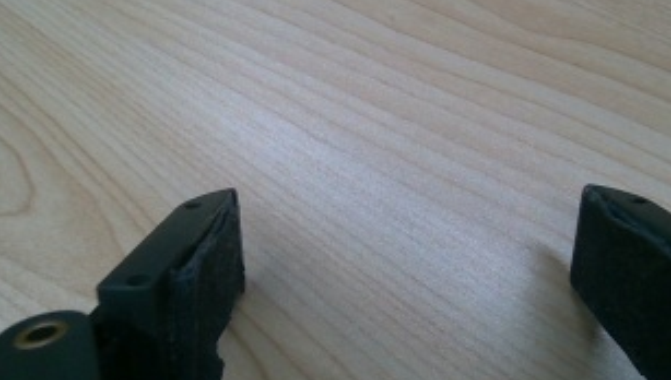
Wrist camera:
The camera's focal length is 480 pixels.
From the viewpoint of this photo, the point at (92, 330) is 62 millimeters away.
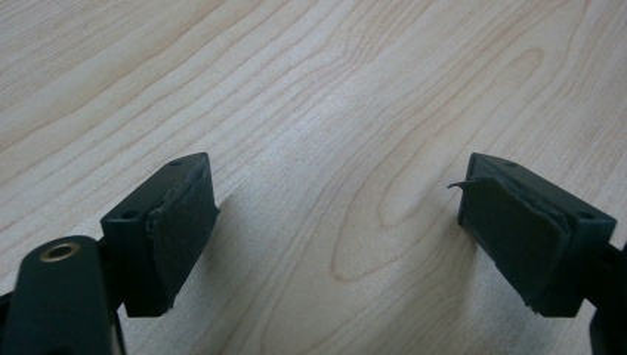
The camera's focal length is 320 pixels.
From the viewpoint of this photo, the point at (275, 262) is 97 millimeters away.
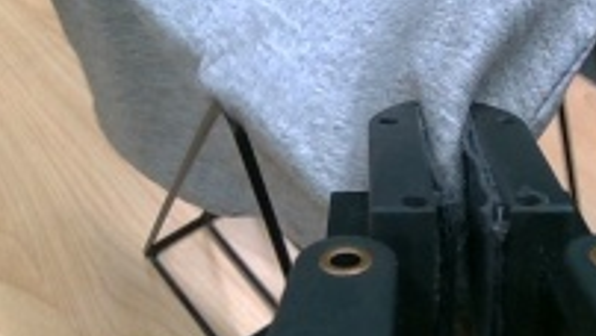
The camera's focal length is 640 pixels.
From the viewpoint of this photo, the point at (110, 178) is 377 millimeters away.
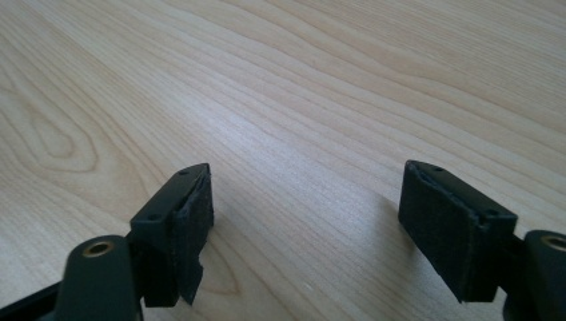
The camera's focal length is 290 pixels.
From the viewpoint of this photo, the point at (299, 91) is 137 millimeters away.
